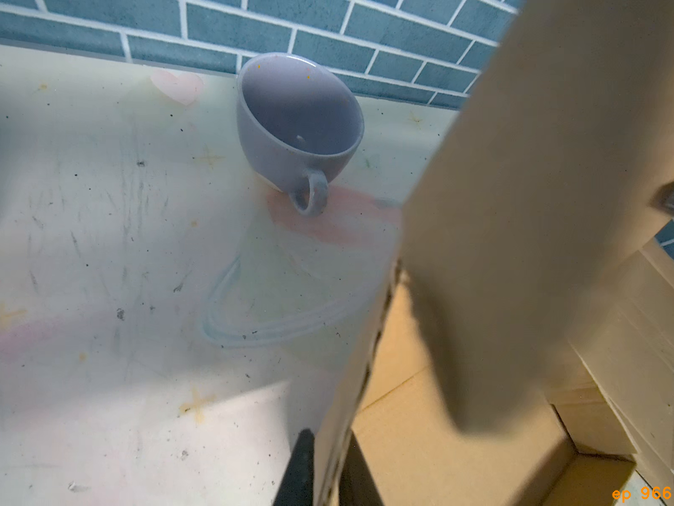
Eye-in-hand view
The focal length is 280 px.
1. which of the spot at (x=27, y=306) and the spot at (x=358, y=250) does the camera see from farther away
The spot at (x=358, y=250)
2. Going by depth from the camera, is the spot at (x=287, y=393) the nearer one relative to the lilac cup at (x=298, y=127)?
Yes
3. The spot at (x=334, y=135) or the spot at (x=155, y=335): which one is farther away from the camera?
The spot at (x=334, y=135)
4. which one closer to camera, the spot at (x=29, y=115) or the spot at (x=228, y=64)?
The spot at (x=29, y=115)
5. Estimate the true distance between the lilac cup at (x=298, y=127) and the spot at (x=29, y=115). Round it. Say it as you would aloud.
Nine inches
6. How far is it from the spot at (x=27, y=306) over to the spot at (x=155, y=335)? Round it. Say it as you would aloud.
Three inches
